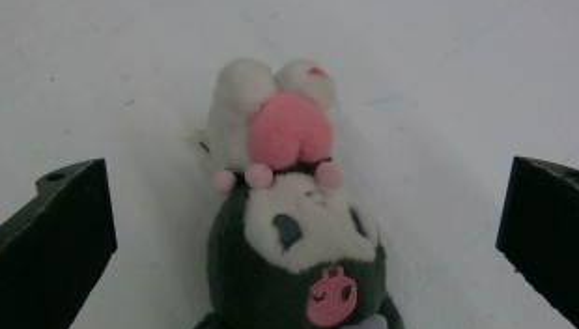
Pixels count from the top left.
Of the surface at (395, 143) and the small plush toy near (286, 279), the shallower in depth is the small plush toy near (286, 279).
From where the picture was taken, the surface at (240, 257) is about 123 mm away.
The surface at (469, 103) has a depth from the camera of 203 mm.
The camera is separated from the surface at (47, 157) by 184 mm.
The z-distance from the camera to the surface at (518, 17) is 222 mm.
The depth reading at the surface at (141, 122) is 192 mm.
